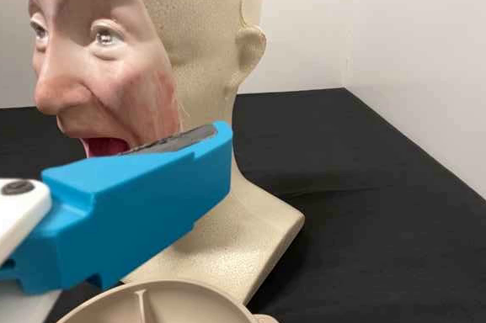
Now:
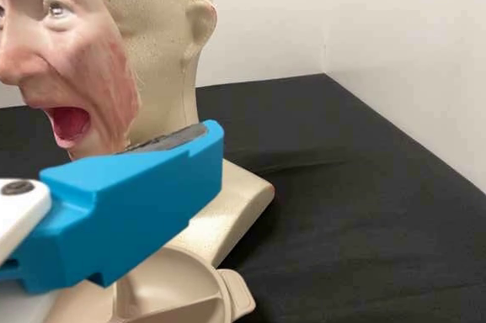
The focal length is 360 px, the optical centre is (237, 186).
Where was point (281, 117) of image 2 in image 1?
[303, 133]
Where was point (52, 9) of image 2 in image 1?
[100, 36]
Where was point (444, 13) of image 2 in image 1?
out of view
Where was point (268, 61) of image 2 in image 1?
[288, 72]
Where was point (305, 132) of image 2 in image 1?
[329, 152]
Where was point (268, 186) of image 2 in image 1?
[300, 216]
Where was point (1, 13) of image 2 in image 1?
[41, 34]
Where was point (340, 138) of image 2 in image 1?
[367, 161]
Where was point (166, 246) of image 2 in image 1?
[197, 284]
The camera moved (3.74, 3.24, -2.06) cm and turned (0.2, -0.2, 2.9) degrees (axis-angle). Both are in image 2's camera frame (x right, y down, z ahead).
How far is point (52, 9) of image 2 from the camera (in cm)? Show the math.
Match in image 1: (100, 36)
Lens distortion: small
With the camera's turn undone = (100, 36) rotated by (-0.2, 0.2, -2.9) degrees = (94, 45)
Shift in x = 94 - 52 = 42 px
Pixels from centre = 94 - 237 = -143 px
Depth = (focal length · move right - pixels from centre · move ahead) / shift = (360 · 3.74 - (-143) · (-2.06)) / 42 = (1346.4 - 294.58) / 42 = 1051.82 / 42 = 25.0 cm
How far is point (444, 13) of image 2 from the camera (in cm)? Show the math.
Match in image 1: out of view, so can't triangulate
Depth ≈ 49.5 cm
